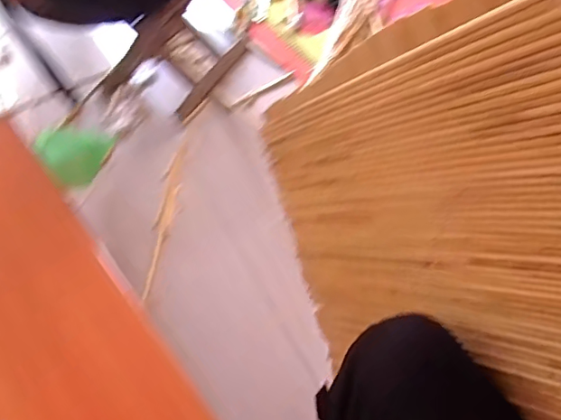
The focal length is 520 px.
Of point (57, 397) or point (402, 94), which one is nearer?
point (402, 94)

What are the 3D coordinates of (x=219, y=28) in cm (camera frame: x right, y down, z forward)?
(-15.3, -48.0, 135.8)

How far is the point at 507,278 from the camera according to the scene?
426mm

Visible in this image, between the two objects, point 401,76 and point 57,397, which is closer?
point 401,76

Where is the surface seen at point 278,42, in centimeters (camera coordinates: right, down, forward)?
(-0.1, -42.9, 129.9)

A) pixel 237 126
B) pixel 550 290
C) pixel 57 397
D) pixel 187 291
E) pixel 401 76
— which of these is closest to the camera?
pixel 550 290

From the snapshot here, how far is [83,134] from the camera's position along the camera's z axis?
1.205 m

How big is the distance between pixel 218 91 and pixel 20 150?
494 mm

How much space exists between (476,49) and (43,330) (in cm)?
61.3

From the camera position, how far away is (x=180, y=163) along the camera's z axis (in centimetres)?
110.0

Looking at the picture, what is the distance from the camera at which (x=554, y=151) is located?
0.328 metres

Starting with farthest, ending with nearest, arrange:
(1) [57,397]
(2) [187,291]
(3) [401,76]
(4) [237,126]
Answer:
(4) [237,126], (2) [187,291], (1) [57,397], (3) [401,76]

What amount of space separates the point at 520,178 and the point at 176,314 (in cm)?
72.6

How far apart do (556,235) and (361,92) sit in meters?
0.230

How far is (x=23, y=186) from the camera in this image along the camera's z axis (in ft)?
2.697

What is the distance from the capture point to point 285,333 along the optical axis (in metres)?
0.892

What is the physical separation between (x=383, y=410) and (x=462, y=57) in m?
0.323

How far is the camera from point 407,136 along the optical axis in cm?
47.1

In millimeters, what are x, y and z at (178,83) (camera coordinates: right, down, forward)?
(-231, -300, 1235)

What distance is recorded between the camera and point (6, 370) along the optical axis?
2.257 feet

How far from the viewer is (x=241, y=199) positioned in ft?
3.412

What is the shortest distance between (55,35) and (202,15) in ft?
1.397
